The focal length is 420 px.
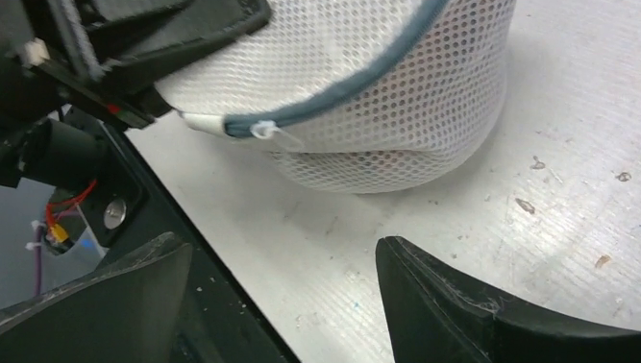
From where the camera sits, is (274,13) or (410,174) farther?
(410,174)

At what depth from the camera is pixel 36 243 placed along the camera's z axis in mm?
429

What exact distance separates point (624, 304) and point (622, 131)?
0.086 m

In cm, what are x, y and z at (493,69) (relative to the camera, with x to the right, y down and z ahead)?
(7.8, -5.0, 19.5)

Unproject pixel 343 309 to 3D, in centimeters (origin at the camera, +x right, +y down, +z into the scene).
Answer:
(1.4, 8.0, 25.9)

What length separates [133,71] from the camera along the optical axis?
17.4 cm

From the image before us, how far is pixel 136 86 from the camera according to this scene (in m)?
0.183

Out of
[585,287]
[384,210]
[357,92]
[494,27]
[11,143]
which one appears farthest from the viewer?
[11,143]

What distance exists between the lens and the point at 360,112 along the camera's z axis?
168 mm

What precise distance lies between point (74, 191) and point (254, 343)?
10.31 inches

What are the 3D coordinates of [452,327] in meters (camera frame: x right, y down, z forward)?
(0.027, 0.030, 0.087)

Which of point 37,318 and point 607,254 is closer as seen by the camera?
point 37,318

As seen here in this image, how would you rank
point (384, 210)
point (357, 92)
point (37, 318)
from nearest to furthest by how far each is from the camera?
point (37, 318)
point (357, 92)
point (384, 210)

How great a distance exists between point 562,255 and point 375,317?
0.104 m

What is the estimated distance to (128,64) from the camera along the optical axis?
0.169 meters

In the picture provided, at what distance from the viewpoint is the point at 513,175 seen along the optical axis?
23.8 cm

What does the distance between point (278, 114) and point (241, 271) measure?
176 millimetres

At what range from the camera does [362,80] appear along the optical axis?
152 millimetres

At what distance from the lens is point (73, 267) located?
0.396 m

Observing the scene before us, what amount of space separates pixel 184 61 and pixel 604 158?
21.2 cm

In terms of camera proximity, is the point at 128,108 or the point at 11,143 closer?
the point at 128,108

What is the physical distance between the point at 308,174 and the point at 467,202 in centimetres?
9.7

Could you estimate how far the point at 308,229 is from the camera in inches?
11.31
